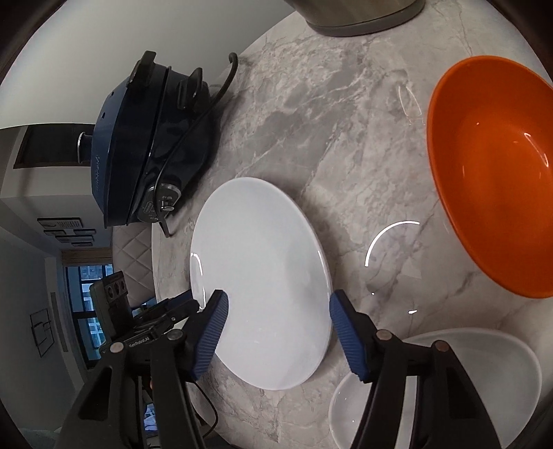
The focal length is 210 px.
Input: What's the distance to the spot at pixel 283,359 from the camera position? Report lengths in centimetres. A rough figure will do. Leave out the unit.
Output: 20
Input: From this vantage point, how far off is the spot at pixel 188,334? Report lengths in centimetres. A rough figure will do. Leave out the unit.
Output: 8
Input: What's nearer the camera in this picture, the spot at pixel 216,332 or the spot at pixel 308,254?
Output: spot at pixel 216,332
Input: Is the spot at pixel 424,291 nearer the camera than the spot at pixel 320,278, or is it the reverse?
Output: spot at pixel 424,291
